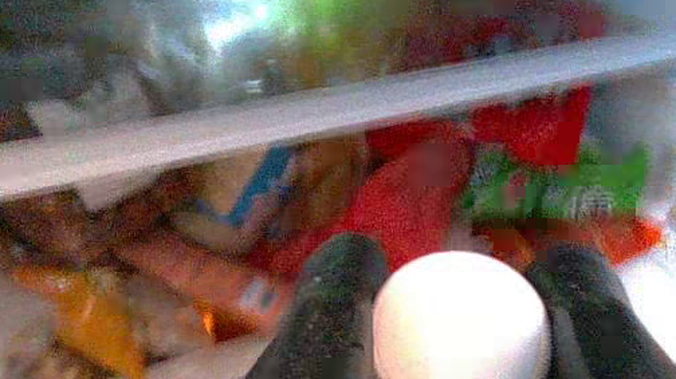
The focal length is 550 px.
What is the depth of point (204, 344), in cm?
44.8
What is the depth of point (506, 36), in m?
0.496
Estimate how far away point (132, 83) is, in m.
0.384
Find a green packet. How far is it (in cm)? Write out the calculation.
Position in the image: (507, 189)
Opposite edges: (470, 182), (644, 182)
Size in the image = 644 - 470 = 174 px
Real size ≈ 15.0 cm
Distance from the camera = focal length · real size / size in the image = 550 · 15.0 / 174 = 47.4 cm
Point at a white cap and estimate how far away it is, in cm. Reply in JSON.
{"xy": [459, 323], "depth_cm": 7.8}
